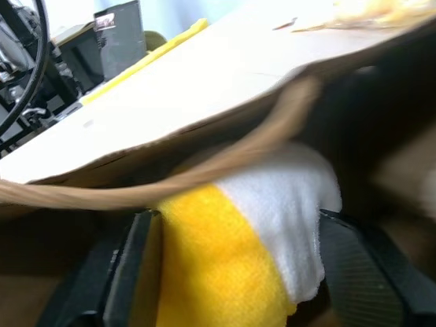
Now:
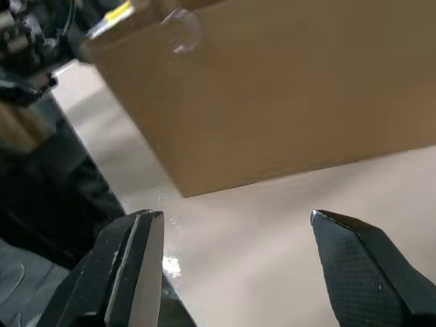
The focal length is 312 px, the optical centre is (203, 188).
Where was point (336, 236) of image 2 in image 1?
on the gripper
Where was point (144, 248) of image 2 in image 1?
on the gripper
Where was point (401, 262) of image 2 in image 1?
on the gripper
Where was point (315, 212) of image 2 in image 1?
on the gripper
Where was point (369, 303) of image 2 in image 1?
on the gripper
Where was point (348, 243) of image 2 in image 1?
on the gripper
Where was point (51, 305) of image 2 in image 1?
on the gripper
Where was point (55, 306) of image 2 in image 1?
on the gripper
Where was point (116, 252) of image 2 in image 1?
on the gripper
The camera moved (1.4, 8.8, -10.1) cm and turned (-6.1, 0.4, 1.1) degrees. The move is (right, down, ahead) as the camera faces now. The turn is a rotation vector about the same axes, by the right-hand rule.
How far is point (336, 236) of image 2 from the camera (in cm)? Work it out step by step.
Same point in image 1: it moves with the camera, so can't triangulate
Depth by eye ≈ 8.6 cm
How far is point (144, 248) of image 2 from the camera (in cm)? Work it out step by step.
Same point in image 1: it moves with the camera, so can't triangulate
Depth by eye ≈ 7.1 cm
